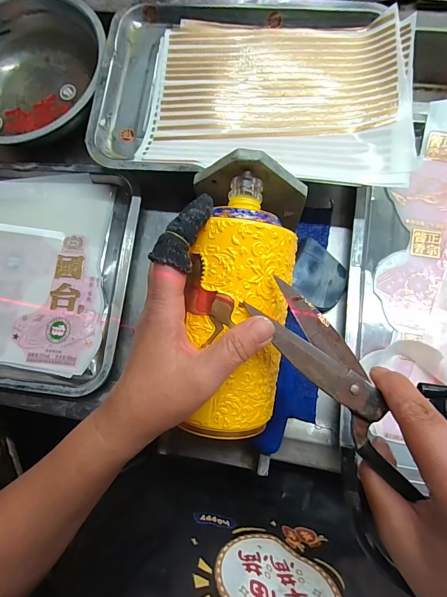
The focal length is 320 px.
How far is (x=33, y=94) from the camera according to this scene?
0.421 m

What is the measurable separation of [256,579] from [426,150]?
430mm

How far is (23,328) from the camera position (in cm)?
35.6

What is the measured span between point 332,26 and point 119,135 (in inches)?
9.99

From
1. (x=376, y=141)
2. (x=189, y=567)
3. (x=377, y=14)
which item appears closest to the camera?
(x=189, y=567)

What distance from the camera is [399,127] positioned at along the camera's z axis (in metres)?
0.302

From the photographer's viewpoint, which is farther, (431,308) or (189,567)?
(431,308)

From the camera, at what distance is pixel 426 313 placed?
32.6cm

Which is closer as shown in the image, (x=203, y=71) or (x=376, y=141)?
(x=376, y=141)

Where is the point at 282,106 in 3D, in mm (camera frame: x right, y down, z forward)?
(60, -196, 338)

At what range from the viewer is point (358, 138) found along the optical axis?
1.030 ft

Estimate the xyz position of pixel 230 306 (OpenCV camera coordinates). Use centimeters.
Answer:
(0.5, 0.6, 21.3)

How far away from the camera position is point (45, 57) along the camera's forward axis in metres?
0.428

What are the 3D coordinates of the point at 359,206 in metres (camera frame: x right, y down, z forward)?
(0.143, -0.096, 0.344)

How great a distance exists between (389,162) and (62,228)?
13.90 inches

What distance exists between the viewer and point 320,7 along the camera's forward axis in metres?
0.351

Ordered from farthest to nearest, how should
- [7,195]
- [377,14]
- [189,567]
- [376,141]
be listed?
1. [7,195]
2. [377,14]
3. [376,141]
4. [189,567]

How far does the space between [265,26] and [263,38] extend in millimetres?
18

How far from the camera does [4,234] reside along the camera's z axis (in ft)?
1.251

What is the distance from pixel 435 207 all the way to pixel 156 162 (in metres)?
0.296

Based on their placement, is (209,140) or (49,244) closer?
(209,140)

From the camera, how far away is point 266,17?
35.9 cm

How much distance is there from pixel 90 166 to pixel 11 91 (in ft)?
0.540
